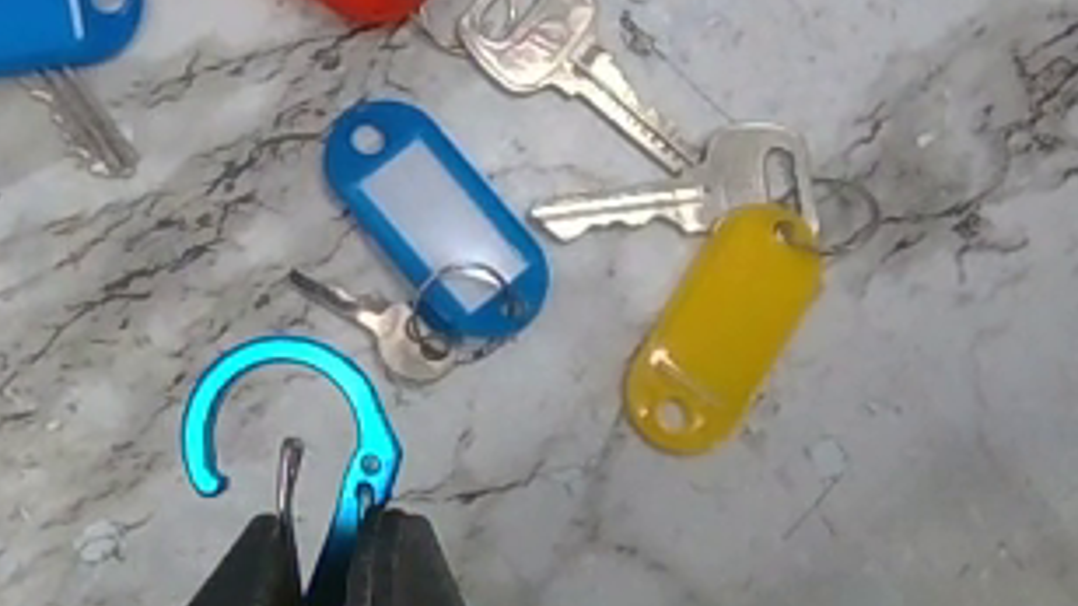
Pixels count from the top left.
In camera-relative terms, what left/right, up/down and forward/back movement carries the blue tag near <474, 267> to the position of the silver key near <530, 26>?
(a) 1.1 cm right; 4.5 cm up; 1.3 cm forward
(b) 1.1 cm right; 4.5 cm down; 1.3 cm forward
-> (a) 1.1 cm right; 4.5 cm up; 1.3 cm forward
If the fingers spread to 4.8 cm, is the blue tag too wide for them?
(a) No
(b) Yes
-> (a) No
